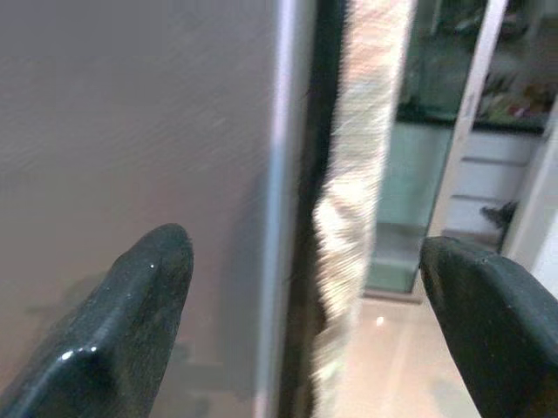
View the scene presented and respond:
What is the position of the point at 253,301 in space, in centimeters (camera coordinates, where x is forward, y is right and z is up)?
(17.3, -1.4, -4.5)

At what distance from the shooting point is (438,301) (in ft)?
0.300

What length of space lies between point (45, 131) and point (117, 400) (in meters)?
0.127

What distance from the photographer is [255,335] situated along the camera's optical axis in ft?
0.597

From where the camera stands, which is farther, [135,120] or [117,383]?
[135,120]

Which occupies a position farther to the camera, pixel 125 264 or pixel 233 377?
pixel 233 377

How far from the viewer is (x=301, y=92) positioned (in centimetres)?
13.2

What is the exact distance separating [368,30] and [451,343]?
0.345 feet

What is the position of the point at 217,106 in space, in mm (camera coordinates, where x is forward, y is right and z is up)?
(136, -25, 39)

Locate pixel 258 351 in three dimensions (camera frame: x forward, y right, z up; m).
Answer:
(0.186, -0.012, -0.075)

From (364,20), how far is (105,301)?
0.393 feet

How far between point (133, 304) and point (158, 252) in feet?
0.054

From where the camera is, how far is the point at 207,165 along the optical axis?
0.479 feet

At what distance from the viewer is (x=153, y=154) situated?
0.478 ft

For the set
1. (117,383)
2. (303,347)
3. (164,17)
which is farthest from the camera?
(303,347)

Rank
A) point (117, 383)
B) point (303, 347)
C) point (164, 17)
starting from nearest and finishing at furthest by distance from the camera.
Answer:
point (117, 383) < point (164, 17) < point (303, 347)

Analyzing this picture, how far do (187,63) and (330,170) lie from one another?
6.8 centimetres

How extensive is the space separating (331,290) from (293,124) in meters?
0.075

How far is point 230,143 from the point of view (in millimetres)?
141

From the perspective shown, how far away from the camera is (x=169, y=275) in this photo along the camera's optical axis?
3.16 inches

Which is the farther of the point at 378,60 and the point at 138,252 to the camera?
the point at 378,60

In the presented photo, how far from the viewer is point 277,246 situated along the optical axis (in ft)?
0.514

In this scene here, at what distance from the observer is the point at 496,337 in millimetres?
68
